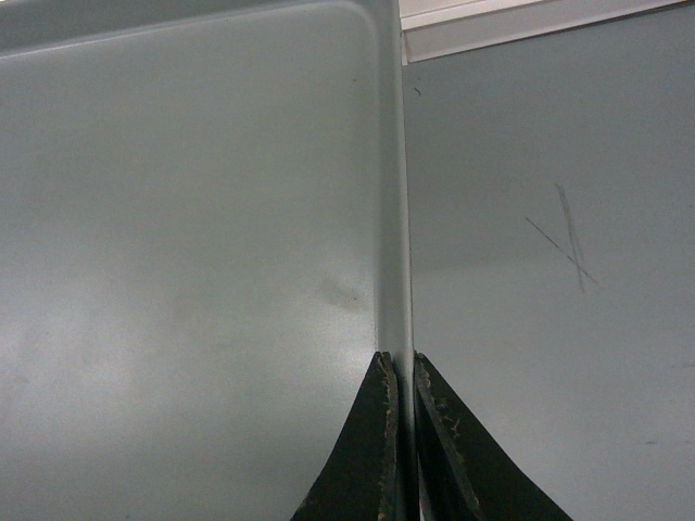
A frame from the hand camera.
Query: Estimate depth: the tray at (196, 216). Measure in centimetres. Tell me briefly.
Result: 13.6cm, roughly.
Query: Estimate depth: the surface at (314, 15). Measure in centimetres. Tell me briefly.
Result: 15.6cm, roughly.
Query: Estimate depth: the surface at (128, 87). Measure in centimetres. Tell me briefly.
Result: 16.0cm, roughly.
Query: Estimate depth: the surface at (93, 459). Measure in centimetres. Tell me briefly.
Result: 11.2cm, roughly.
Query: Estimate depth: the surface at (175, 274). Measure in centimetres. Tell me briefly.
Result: 12.7cm, roughly.
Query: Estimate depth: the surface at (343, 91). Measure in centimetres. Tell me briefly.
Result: 14.3cm, roughly.
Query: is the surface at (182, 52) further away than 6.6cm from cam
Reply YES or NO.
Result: YES.
